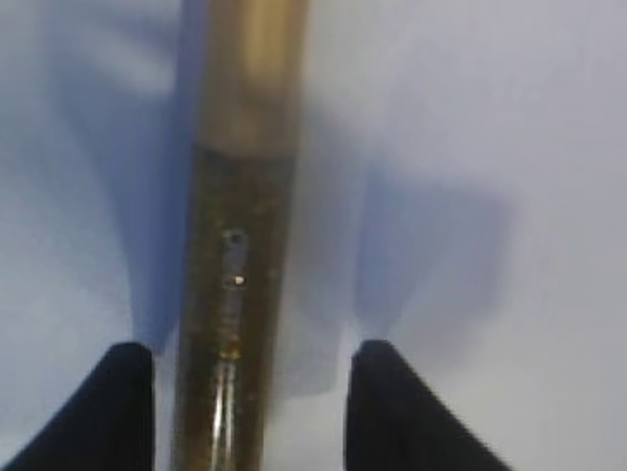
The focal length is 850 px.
> Is the gold pen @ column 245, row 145 less than 2.2 cm away from the gripper tips or not? (yes/no)
no
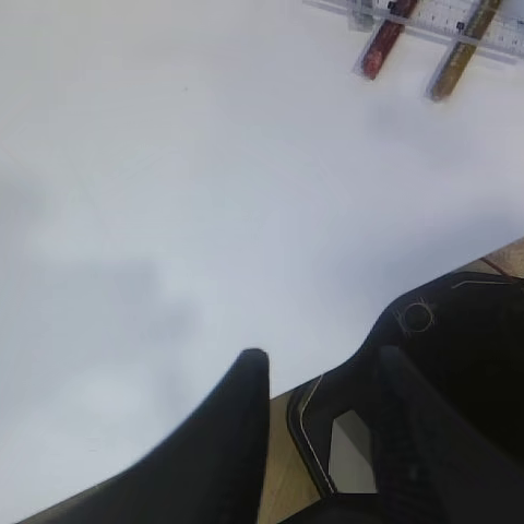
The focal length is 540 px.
> Is the ruler less than 80 cm away from the gripper tips or not? (yes/no)
yes
